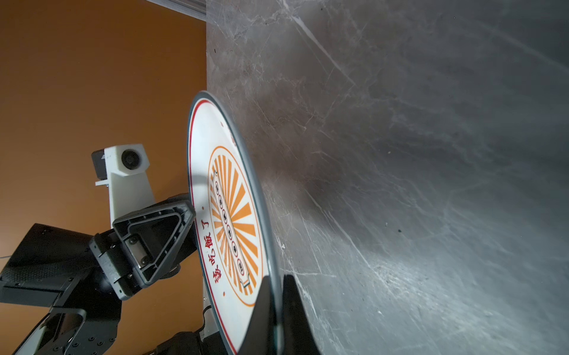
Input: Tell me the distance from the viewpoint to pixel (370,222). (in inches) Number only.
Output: 7
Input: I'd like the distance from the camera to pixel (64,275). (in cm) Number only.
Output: 21
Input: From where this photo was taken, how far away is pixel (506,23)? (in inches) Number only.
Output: 4
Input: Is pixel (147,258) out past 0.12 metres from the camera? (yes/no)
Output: yes
